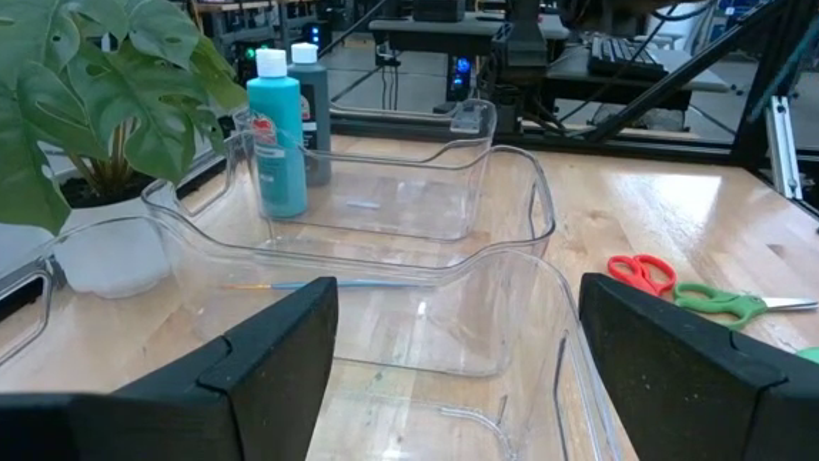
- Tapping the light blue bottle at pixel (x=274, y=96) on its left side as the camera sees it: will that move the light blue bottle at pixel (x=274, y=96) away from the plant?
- yes
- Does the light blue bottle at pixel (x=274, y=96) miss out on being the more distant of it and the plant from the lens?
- no
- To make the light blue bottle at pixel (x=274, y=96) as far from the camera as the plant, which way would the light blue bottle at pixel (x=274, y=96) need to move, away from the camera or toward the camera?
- toward the camera
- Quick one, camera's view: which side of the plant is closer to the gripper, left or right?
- right
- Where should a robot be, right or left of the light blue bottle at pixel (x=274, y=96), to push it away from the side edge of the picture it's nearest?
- left
